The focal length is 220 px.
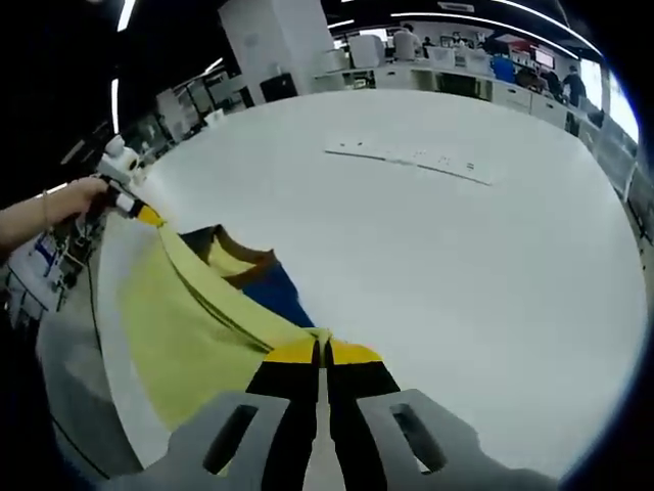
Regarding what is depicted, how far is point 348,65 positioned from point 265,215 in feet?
8.184

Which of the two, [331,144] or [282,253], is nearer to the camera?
[282,253]

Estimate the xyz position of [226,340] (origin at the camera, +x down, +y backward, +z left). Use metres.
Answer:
(0.080, -0.160, 0.082)

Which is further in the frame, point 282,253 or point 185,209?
point 185,209

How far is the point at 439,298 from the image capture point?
156mm

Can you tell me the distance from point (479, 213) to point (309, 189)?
0.228 m

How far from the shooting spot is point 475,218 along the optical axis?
0.195 metres

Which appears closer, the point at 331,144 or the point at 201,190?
the point at 331,144

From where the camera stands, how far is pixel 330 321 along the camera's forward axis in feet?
0.561

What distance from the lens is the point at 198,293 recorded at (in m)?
0.202

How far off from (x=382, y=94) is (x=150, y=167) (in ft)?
5.249

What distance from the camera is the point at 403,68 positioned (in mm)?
1415

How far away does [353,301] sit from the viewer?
0.583 ft

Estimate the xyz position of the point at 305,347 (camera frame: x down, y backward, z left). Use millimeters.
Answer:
(51, -101, 9)

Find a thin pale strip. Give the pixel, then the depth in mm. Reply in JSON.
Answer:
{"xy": [409, 160], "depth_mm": 295}

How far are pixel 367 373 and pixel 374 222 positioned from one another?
17.7cm

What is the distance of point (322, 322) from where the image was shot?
0.172m

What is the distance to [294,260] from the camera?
224 millimetres
